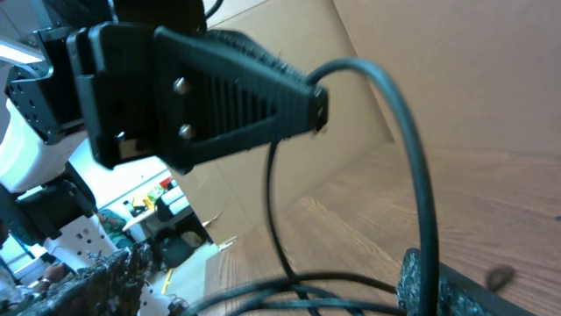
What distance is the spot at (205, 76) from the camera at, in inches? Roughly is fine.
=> 5in.
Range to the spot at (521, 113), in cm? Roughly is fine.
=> 56cm.
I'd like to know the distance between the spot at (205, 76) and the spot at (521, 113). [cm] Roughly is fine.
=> 68cm.
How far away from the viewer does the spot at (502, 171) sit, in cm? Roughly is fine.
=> 60cm.
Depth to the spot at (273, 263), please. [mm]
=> 747mm.
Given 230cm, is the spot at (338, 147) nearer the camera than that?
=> Yes.
